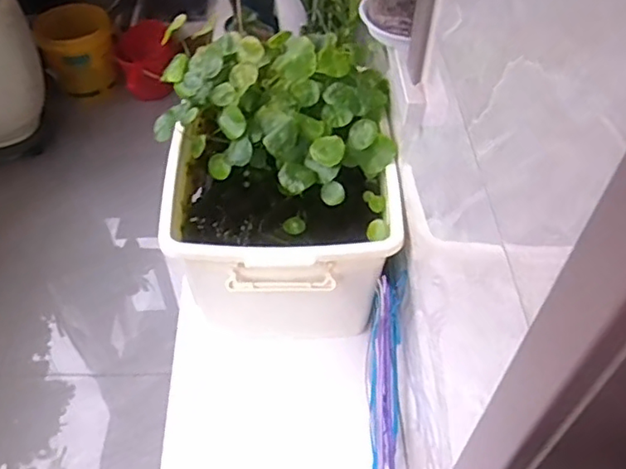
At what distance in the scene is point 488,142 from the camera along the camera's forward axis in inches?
22.22

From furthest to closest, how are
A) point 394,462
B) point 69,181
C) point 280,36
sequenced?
point 69,181
point 280,36
point 394,462

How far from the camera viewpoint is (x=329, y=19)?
1.33 meters

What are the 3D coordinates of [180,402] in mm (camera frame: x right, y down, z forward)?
(-235, 297, 1053)

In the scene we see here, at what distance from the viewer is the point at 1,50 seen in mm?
1655

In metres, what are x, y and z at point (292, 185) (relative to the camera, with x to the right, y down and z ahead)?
(-0.036, -0.084, 1.028)

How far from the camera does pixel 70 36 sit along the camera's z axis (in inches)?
78.98

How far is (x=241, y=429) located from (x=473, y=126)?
27.67 inches

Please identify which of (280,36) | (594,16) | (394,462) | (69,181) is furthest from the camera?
(69,181)

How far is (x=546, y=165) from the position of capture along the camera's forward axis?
0.45 m

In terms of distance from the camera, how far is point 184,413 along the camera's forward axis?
3.451 ft

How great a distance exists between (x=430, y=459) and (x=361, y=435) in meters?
0.14

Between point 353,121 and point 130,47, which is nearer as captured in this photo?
point 353,121

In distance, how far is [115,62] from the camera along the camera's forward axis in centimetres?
212.6

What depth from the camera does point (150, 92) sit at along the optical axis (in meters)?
2.03

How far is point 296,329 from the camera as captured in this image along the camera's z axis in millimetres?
1101

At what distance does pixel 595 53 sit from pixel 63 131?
81.74 inches

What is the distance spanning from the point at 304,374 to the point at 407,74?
22.07 inches

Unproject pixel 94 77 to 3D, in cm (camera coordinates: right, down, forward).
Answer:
(-79.0, -57.0, 213.8)

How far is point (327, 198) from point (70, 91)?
1470 millimetres

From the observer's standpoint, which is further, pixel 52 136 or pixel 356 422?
pixel 52 136

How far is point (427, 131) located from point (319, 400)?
0.53 metres

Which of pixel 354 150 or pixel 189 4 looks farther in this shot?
pixel 189 4
